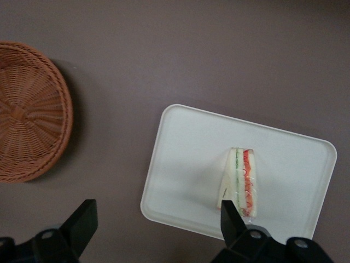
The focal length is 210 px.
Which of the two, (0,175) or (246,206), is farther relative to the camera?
(0,175)

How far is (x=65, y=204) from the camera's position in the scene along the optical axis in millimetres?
489

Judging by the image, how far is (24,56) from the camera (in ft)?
1.412

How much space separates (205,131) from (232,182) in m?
0.118

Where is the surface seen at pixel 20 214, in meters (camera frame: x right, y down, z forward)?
(-0.368, 0.190, 0.498)

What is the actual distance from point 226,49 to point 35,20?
16.87 inches

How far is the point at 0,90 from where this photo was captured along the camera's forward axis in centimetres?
47.2

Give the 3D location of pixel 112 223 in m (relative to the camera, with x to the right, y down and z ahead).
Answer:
(-0.146, 0.205, 0.484)

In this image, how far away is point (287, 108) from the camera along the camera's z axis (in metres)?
0.443

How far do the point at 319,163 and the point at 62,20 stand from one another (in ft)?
2.087

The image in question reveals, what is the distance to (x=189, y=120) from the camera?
0.457 m

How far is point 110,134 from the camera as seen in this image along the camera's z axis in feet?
1.551

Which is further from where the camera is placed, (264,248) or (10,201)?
(10,201)

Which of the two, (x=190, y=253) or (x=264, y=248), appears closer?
(x=264, y=248)

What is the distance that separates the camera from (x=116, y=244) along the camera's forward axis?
48.6 centimetres

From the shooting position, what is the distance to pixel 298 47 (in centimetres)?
43.5

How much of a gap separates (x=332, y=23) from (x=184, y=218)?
20.03 inches
